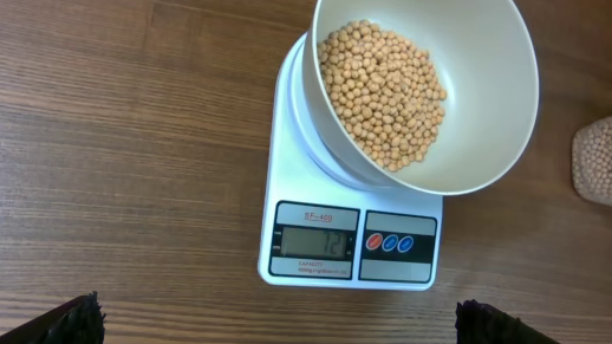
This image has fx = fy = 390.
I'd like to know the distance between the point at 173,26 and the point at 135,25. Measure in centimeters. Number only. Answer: 3
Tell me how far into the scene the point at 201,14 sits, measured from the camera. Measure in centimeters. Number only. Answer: 30
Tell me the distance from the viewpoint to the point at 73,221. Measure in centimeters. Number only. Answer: 25
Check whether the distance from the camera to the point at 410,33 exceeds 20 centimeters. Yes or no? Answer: yes
